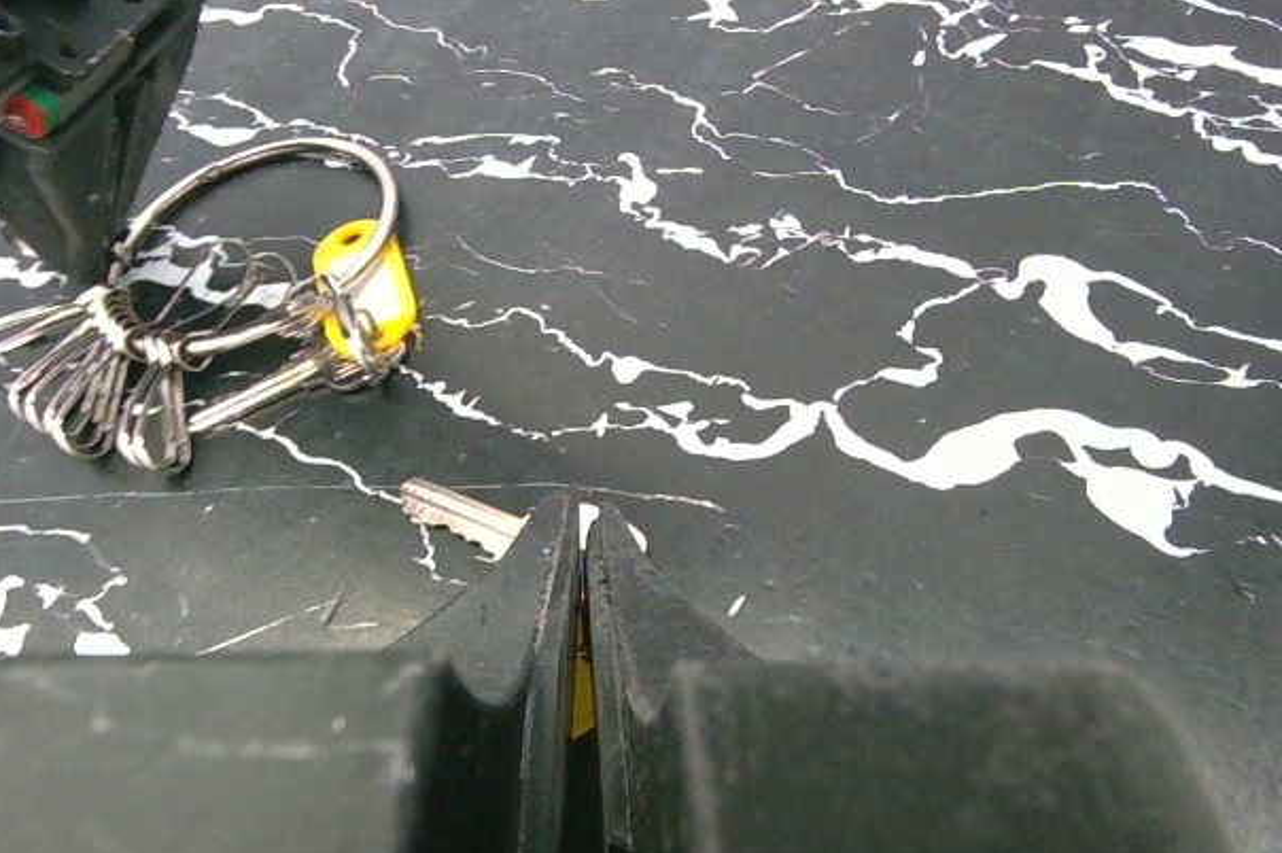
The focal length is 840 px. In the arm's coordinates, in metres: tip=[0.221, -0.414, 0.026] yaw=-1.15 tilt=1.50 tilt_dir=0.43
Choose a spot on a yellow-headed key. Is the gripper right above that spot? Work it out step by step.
Yellow-headed key: at (463, 516)
Where the gripper would land: (587, 545)
Gap right in the picture ≈ -0.024 m
Gap up in the picture ≈ 0.007 m
Picture right, in the arm's axes = (cos(yaw), sin(yaw)) = (cos(-1.15), sin(-1.15)) = (0.408, -0.913)
Picture up, in the arm's axes = (-sin(yaw), cos(yaw)) = (0.913, 0.408)
Move = gap right × picture right + gap up × picture up = -0.024 × (0.408, -0.913) + 0.007 × (0.913, 0.408) = (-0.003, 0.025) m
Target = tip + move = (0.221, -0.414) + (-0.003, 0.025) = (0.218, -0.389) m
Distance to move = √((-0.003)² + 0.025²) = 0.025 m
Lined up (within 0.02 m)? 0.025 ≥ 0.02, so no
